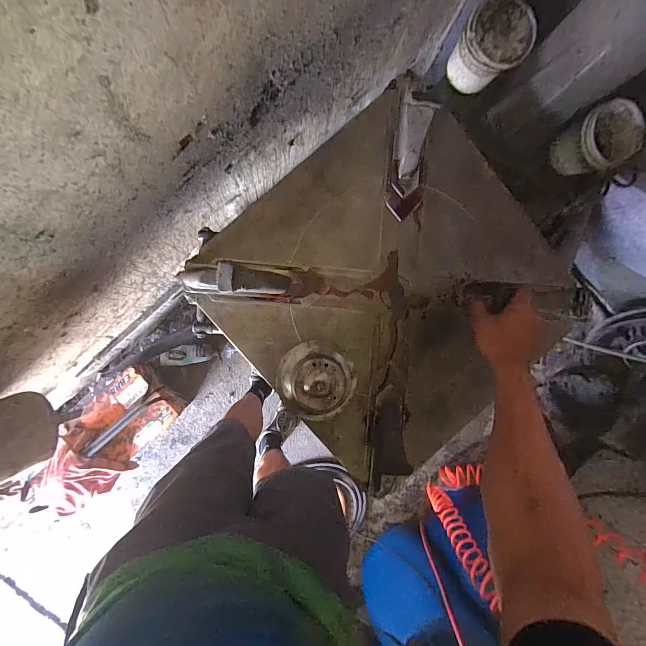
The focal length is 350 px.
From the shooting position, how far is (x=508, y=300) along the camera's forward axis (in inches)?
20.92

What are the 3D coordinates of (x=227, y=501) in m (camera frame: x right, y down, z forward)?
(-0.192, 0.357, 0.675)

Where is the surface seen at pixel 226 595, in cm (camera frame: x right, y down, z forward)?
(-9.3, 25.9, 31.8)

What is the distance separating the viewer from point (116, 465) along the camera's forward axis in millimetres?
1061

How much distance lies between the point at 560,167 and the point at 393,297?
57.5 cm

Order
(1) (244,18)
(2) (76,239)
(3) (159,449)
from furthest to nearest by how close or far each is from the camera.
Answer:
(3) (159,449) → (2) (76,239) → (1) (244,18)

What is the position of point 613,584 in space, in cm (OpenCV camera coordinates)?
(91.0, 82.4, 109.9)

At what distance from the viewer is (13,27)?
0.800ft

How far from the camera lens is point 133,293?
84.4 centimetres

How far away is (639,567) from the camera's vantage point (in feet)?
3.493

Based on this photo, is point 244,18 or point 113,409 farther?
point 113,409

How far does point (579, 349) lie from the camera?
5.029 feet

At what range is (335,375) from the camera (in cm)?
59.5

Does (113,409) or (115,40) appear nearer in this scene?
(115,40)

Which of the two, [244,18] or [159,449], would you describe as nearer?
[244,18]

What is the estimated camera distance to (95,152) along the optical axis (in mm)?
387

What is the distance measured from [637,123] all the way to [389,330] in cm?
70.8

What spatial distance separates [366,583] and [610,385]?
1315mm

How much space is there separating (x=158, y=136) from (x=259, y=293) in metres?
0.260

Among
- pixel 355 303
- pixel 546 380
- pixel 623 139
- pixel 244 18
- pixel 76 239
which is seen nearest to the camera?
pixel 244 18

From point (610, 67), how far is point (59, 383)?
55.90 inches

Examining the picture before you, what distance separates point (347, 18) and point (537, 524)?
2.558 ft

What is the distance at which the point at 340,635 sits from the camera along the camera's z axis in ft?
1.324
